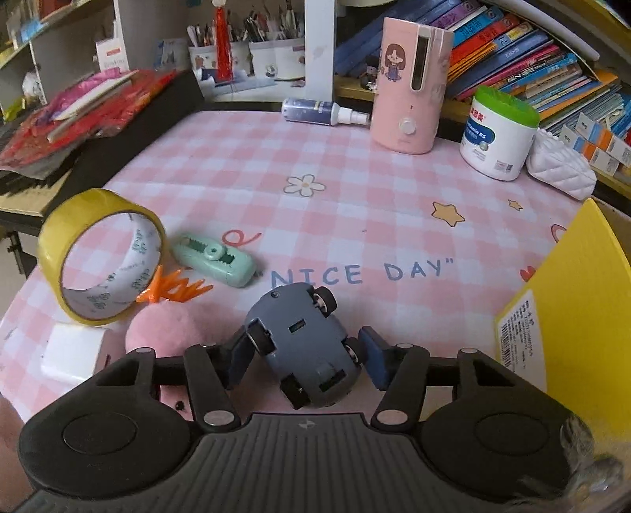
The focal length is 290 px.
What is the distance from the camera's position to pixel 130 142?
1.066 ft

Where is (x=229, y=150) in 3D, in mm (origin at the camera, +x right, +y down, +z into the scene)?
(-90, -134, 331)

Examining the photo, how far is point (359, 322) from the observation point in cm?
18.6

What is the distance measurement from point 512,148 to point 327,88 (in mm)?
261

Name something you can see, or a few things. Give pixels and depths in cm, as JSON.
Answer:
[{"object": "plush", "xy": [166, 331], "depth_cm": 12.6}, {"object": "white box", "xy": [75, 351], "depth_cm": 13.5}, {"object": "orange clip", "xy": [174, 290], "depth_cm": 15.3}, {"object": "mint correction tape", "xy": [216, 261], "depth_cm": 19.9}, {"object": "grey toy car", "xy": [303, 347], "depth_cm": 11.9}, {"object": "yellow tape roll", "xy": [102, 256], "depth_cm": 22.2}]

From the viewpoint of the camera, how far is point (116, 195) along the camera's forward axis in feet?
0.533

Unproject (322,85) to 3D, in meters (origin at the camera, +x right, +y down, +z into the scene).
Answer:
(0.025, -0.251, 0.364)

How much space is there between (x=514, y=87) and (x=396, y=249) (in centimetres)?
41.1

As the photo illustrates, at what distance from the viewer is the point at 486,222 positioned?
252 mm

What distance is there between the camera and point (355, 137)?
0.353 meters

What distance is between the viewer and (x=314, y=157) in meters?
0.317

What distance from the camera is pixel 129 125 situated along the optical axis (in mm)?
316

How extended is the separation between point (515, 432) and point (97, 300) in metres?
0.242

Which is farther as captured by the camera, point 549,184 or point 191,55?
point 191,55

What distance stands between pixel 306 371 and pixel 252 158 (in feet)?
0.870

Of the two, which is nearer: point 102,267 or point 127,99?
point 102,267

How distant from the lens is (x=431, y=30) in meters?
0.209

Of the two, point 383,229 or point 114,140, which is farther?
point 114,140
